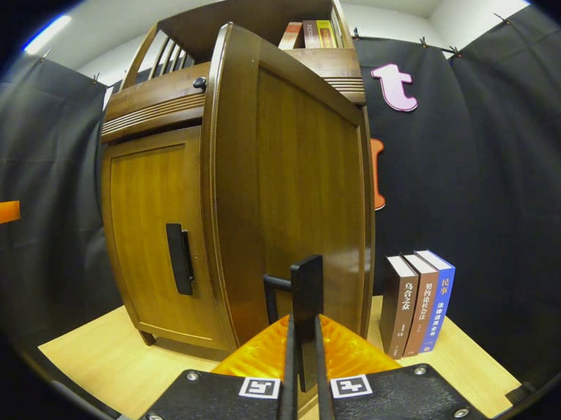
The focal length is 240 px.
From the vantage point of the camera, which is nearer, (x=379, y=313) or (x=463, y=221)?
(x=379, y=313)

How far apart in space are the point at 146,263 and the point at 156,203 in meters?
0.157

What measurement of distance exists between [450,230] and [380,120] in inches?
24.48

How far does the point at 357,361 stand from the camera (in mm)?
79

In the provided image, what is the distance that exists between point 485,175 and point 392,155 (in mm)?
465

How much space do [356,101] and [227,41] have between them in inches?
10.59

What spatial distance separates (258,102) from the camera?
0.567 feet

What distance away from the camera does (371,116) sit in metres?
0.863

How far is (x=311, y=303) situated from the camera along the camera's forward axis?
13.5cm

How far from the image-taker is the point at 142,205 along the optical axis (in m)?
0.430

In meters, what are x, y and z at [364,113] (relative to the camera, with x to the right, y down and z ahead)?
(0.147, -0.197, 0.359)

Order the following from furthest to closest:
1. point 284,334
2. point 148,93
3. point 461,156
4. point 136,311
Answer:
point 461,156 > point 136,311 > point 148,93 > point 284,334

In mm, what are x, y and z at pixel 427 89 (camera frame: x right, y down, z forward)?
(691, -661, 793)

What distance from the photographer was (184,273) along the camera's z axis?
398 mm

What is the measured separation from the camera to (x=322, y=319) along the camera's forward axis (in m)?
0.130

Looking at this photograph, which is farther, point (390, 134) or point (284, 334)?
point (390, 134)

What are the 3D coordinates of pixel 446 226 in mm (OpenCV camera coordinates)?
(700, 84, 794)

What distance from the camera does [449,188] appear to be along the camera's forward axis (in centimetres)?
78.7

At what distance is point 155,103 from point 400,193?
91.1 centimetres

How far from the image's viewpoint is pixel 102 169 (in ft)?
1.411

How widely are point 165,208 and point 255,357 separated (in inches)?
16.01

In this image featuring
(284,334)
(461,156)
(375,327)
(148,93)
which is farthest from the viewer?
(461,156)

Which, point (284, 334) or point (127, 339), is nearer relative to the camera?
point (284, 334)
